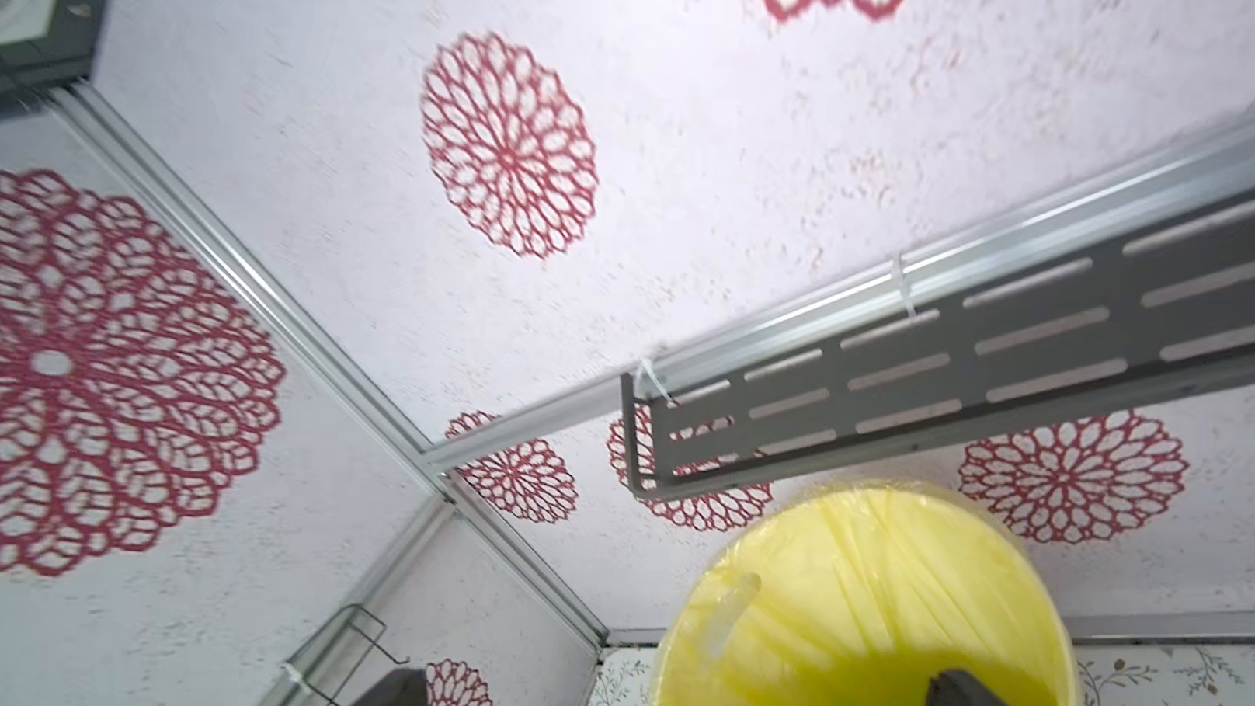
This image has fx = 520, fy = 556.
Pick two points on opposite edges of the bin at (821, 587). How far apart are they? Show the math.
Real size ~ 25.9 cm
Edges: (651, 681), (1078, 681)
Apparent size = 1078 - 651 = 427 px
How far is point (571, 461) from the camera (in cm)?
69.0
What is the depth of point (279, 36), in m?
0.453
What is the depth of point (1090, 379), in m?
0.324
